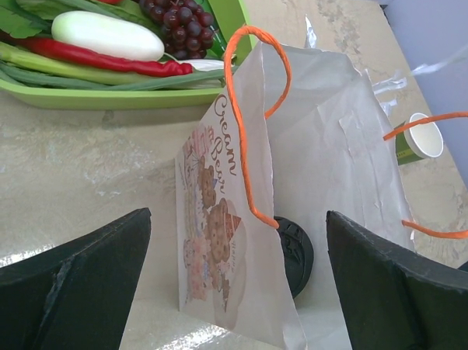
Operator: What is the current distance between the fingertips and the black lid?
Robot: 7.7 inches
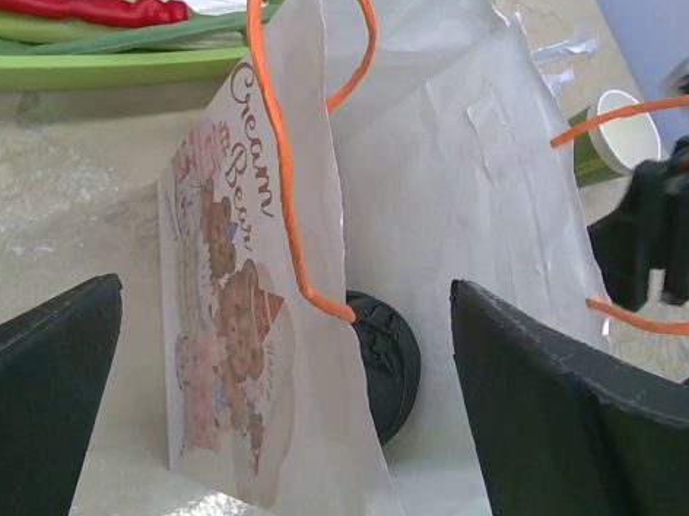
Operator: What is the current distance between the fingertips and the black lid?
Robot: 7.7 inches
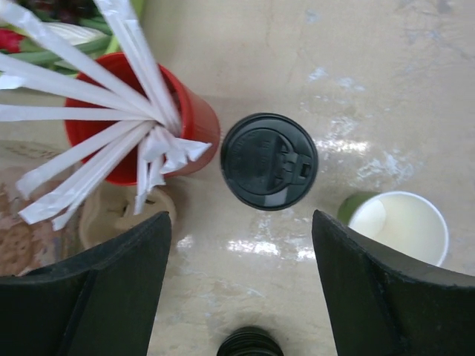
Operator: What is the current distance between the fingertips and the red cup?
Robot: 5.9 inches
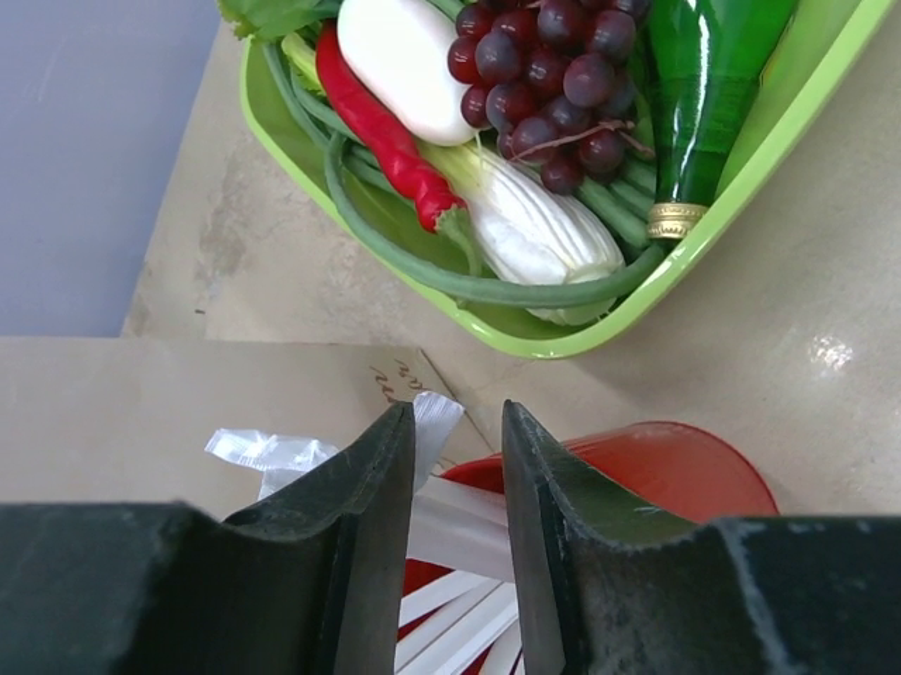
Operator: What is the current distance between the fingertips and the red cup?
Robot: 4.2 inches
